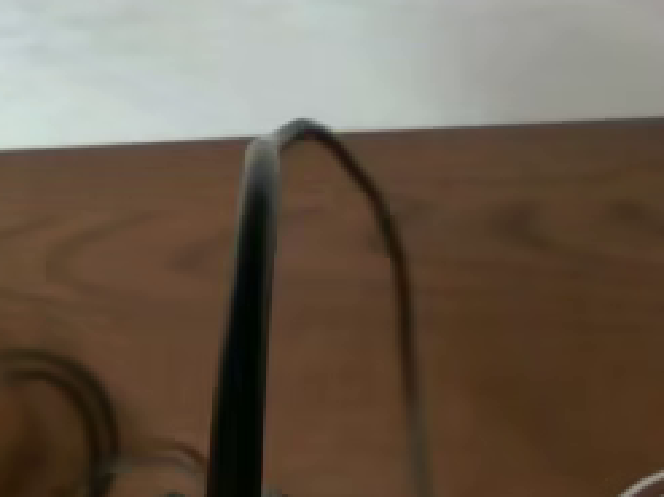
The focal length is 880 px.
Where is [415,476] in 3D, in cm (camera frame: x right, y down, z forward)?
(5.0, 14.3, 55.6)

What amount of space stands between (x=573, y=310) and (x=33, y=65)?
16.14 inches

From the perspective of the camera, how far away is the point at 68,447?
58.6cm

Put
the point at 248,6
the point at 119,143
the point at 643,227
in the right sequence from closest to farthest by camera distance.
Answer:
the point at 248,6 < the point at 643,227 < the point at 119,143

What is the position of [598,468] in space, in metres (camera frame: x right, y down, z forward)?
(0.158, 0.133, 0.549)

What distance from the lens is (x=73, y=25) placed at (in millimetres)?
574

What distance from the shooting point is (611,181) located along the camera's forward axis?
25.12 inches

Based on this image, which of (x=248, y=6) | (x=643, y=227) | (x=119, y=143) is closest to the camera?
(x=248, y=6)

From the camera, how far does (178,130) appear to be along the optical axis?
680 mm

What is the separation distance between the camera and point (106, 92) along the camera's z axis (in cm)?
63.6

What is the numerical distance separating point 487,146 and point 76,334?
332 millimetres

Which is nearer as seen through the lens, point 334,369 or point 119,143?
point 334,369

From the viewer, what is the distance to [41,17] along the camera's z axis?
566 mm

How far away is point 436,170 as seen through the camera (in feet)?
2.161

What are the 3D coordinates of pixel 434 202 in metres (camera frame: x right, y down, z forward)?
(0.071, -0.033, 0.646)

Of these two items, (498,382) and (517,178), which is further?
(517,178)

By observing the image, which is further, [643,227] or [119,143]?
[119,143]

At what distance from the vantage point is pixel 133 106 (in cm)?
65.2

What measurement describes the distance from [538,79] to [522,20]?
6.2 cm

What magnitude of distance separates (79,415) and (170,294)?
10.9cm

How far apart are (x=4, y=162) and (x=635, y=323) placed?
0.498m

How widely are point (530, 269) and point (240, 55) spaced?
24.6 centimetres

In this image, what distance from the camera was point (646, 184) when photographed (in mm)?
634
